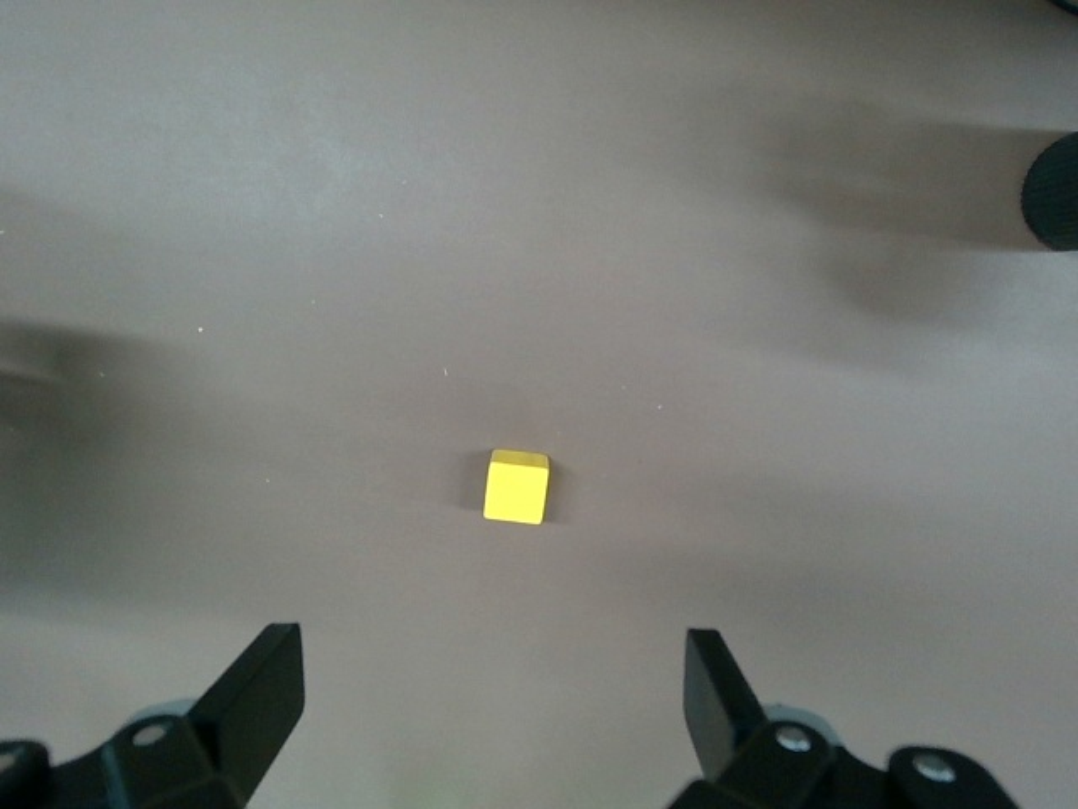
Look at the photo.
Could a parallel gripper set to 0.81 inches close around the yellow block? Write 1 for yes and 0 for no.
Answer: 0
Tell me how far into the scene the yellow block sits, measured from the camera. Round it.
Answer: Roughly 21 inches from the viewpoint.
